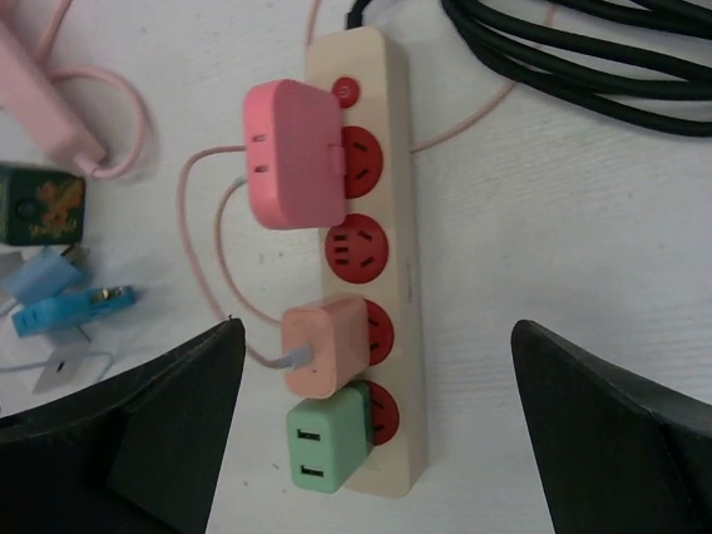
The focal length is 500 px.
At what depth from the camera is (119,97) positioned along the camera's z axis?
36.8 cm

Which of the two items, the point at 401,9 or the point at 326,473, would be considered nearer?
the point at 326,473

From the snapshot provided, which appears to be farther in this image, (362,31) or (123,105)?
(123,105)

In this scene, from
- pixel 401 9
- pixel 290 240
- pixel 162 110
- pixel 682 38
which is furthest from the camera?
pixel 162 110

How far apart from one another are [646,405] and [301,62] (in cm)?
27.4

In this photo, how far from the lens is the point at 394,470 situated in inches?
10.32

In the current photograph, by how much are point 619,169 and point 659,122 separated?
1.04 inches

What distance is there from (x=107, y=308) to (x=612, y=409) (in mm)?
351

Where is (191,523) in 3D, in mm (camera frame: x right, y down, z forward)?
(-36, 57, 109)

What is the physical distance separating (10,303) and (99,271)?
0.274ft

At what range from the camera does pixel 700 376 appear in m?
0.219

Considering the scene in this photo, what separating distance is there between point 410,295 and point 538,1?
0.525 feet

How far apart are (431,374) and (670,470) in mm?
214

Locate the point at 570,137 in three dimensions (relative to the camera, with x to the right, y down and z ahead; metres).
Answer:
(0.105, -0.064, 0.236)

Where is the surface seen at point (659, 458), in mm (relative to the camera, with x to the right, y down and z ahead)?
(45, 29, 70)

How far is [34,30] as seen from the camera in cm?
40.3

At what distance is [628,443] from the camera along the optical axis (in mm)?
79

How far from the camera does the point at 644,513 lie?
0.242ft

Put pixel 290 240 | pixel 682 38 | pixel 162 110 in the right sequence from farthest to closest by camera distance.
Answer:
pixel 162 110 > pixel 290 240 > pixel 682 38

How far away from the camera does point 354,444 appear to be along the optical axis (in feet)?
0.785

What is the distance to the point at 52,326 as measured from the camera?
34.0 centimetres

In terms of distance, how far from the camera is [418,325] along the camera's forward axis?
0.894 ft
